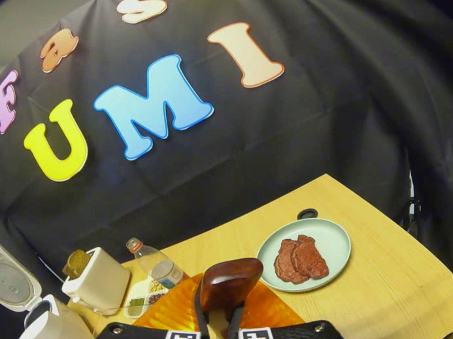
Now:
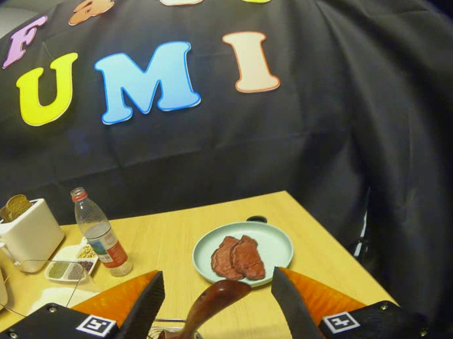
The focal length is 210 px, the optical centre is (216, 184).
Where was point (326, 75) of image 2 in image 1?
[323, 46]
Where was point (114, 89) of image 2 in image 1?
[124, 124]
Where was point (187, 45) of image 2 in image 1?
[176, 57]
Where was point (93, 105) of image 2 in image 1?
[110, 145]
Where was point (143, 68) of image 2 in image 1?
[143, 94]
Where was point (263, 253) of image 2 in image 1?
[322, 250]
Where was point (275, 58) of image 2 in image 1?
[268, 43]
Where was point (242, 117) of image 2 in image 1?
[260, 113]
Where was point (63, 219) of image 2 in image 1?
[123, 256]
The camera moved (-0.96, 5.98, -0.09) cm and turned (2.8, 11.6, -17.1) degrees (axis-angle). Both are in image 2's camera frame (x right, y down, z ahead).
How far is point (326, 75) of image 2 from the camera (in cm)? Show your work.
Match in image 1: (323, 46)
Lens distortion: too large to triangulate
Depth by eye ~ 60.3 cm
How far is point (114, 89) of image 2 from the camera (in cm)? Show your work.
Match in image 1: (124, 124)
Lens distortion: too large to triangulate
Depth by eye ~ 58.4 cm
